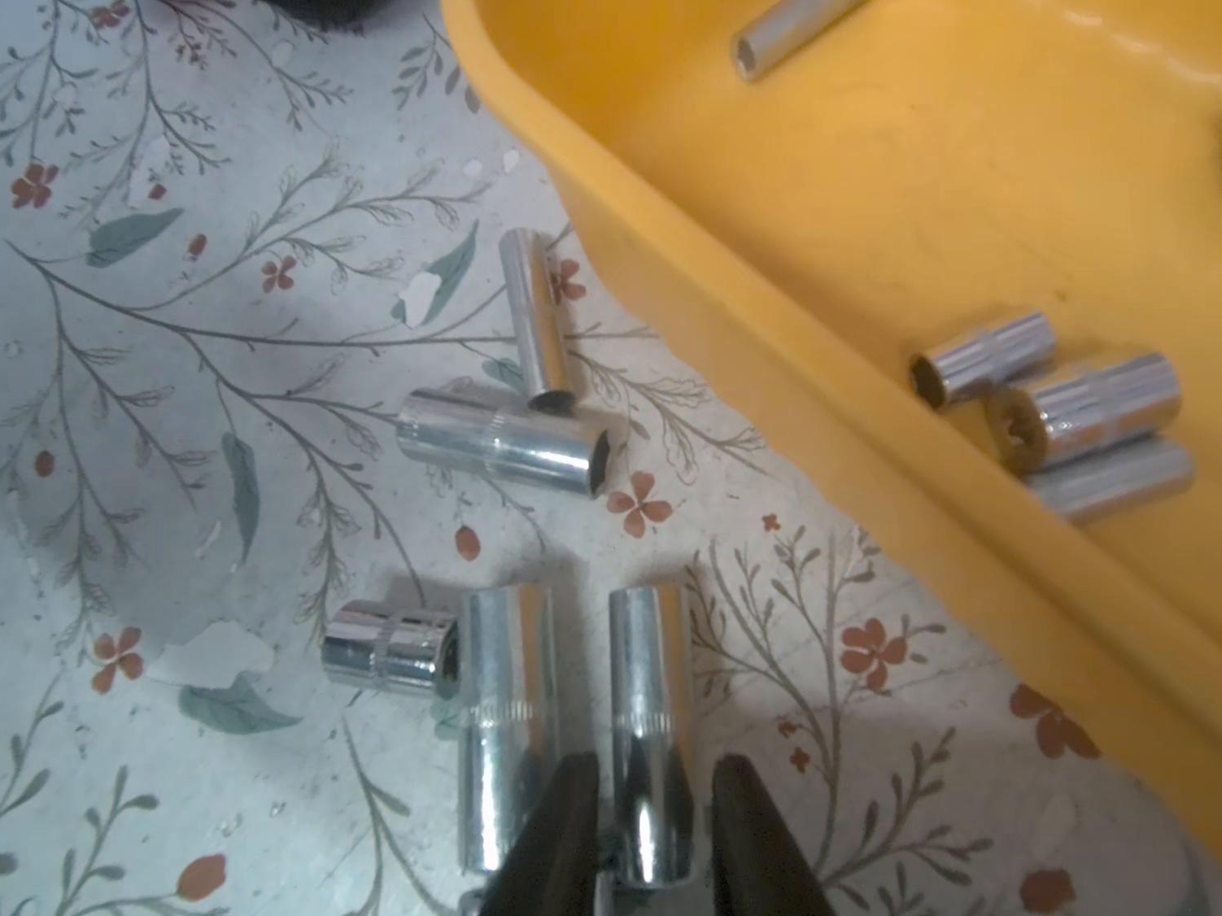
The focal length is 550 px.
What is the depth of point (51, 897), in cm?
12.1
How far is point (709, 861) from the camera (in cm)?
10.8
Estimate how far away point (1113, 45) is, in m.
0.144
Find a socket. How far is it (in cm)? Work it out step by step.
Location: (646, 660)
Edge pixels: (612, 737), (688, 736)
Span in the image = sqrt((688 - 612)^2 + (737 - 736)^2) = 76 px
True span: about 1.5 cm
Distance from the camera = focal length * true span / span in the image = 550 * 1.5 / 76 = 10.9 cm
